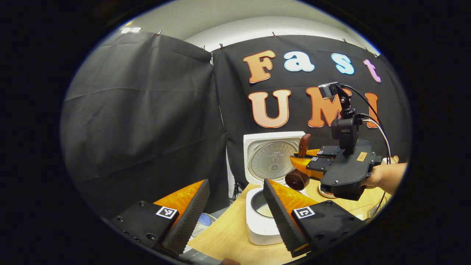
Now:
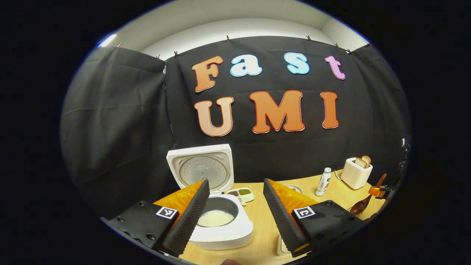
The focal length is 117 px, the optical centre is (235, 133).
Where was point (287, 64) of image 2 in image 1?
[336, 64]
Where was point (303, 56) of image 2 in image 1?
[346, 57]
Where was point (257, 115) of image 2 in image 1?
[313, 109]
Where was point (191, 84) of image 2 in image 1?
[244, 75]
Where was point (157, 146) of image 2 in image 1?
[207, 134]
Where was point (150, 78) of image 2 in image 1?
[200, 66]
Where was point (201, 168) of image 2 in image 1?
[275, 155]
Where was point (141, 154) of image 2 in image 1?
[191, 141]
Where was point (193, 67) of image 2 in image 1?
[245, 59]
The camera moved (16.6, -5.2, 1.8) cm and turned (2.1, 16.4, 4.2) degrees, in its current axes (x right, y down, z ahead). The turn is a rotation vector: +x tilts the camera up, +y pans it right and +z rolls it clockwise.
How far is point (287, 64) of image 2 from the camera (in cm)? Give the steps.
Same point in image 1: (336, 64)
Lens distortion: too large to triangulate
Depth by eye: about 67.6 cm
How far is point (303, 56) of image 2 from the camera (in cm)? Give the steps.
Same point in image 1: (346, 57)
Lens distortion: too large to triangulate
Depth by eye: about 62.2 cm
